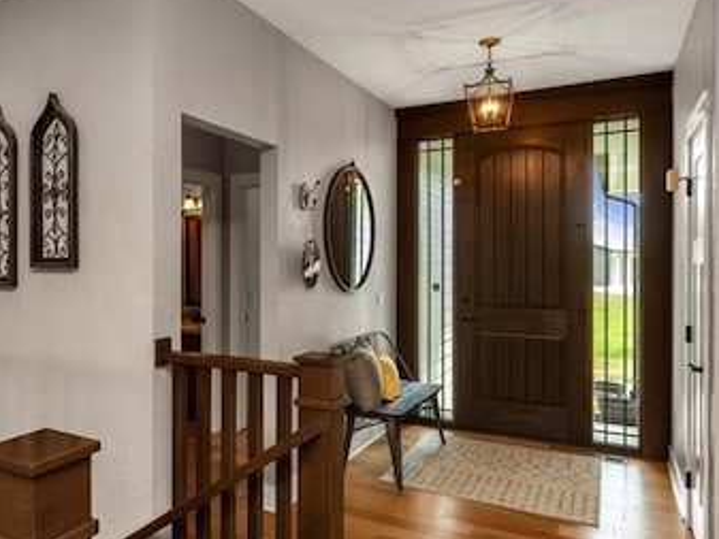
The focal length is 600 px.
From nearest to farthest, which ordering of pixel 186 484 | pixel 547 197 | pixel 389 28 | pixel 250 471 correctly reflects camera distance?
pixel 250 471, pixel 186 484, pixel 389 28, pixel 547 197

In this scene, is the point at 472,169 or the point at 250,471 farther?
the point at 472,169

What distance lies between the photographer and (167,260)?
7.82ft

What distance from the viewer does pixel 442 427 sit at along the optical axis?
513 cm

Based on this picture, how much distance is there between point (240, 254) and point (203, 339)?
74cm

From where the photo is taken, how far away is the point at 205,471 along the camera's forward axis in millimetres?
2240

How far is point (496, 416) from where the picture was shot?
509 centimetres

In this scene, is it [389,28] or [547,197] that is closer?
[389,28]

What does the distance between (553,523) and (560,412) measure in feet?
5.29

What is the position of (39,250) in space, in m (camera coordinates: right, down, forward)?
(-1.48, -0.09, 2.54)

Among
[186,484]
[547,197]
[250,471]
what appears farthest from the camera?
[547,197]

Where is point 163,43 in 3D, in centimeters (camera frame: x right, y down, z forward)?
(-81, -93, 237)

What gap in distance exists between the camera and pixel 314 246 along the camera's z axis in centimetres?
378

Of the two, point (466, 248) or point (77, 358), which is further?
point (466, 248)

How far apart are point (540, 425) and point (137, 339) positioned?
11.7 feet

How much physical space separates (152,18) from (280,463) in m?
1.80

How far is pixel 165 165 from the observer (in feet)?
7.77

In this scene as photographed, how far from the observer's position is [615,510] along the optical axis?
3659 millimetres

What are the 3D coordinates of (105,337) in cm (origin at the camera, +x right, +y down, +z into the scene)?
(-109, 29, 239)

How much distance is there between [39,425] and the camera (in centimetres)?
257

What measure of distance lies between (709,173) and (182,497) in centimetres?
261

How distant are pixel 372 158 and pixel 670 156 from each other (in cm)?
201

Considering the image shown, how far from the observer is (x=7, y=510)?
0.82 metres
